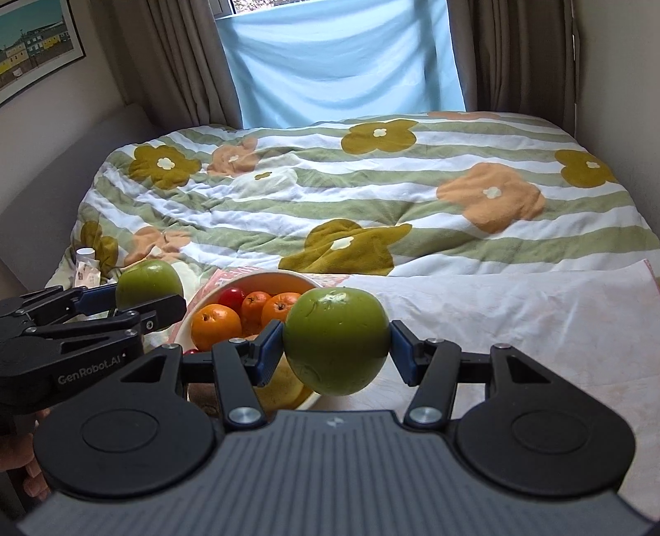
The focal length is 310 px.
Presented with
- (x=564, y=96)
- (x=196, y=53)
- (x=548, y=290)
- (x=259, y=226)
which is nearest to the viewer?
(x=548, y=290)

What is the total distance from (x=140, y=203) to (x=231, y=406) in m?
1.161

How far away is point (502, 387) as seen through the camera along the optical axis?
6.3 cm

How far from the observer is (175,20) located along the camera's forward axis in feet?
3.170

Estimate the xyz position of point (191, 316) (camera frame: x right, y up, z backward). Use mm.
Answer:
(-173, -76, -341)

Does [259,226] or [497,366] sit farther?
[259,226]

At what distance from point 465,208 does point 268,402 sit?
62.5 cm

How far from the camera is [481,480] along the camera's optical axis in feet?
0.121

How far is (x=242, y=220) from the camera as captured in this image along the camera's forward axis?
34.05 inches

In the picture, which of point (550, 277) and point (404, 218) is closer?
point (550, 277)

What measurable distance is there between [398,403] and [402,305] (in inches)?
4.43

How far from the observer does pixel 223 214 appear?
91.6 centimetres

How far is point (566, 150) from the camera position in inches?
30.38

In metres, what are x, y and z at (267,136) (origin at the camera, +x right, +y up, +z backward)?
(-0.264, 0.477, -1.158)

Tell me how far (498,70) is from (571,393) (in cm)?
141.3

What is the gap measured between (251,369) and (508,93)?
146.3 cm

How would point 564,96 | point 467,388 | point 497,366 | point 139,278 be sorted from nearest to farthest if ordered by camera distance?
point 497,366 < point 139,278 < point 467,388 < point 564,96

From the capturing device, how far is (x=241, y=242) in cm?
80.3

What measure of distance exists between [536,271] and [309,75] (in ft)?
4.318

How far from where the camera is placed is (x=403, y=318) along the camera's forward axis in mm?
320

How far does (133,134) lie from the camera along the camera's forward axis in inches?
48.94

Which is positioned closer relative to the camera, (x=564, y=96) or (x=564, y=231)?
(x=564, y=231)

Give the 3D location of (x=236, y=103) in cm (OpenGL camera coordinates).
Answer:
(-51.1, 79.6, -142.1)
